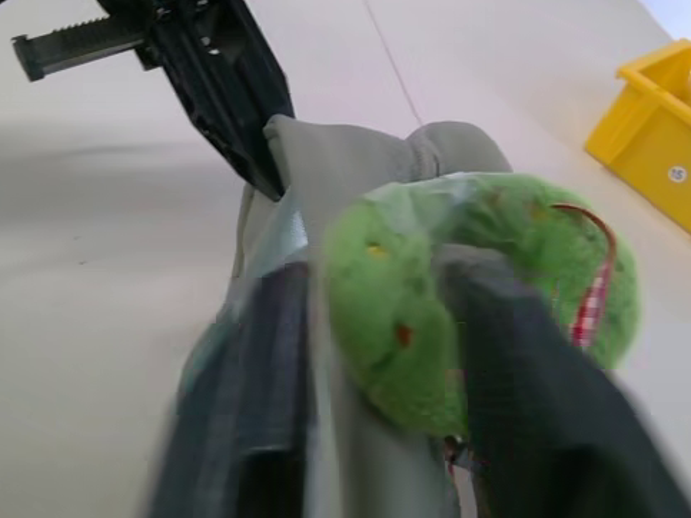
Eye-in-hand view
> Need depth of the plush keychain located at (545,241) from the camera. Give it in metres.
The plush keychain located at (545,241) sits about 0.124 meters away.
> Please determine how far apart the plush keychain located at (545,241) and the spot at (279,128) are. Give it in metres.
They're about 0.086 meters apart.
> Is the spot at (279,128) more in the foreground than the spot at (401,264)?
No
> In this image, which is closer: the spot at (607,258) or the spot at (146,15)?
That's the spot at (607,258).
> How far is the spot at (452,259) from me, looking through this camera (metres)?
About 0.104 meters.
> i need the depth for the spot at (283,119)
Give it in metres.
About 0.172 meters from the camera.
